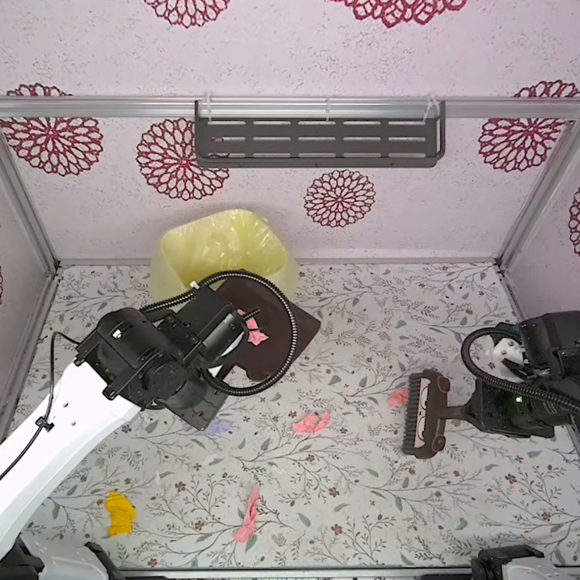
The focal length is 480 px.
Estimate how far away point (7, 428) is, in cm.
96.5
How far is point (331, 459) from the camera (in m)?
0.909
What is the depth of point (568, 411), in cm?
47.2
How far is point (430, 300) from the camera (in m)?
1.162
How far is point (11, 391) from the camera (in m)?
1.048
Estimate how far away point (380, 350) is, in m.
1.073
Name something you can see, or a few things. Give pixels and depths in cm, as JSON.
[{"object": "pink paper scrap long", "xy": [243, 535], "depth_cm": 81.4}, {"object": "yellow paper scrap", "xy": [122, 513], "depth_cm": 83.4}, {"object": "pink paper scrap", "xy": [315, 422], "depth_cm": 94.6}]
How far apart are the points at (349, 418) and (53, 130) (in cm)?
84.6
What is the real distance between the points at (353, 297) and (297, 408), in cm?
33.5
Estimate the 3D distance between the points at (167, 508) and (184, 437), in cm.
13.5
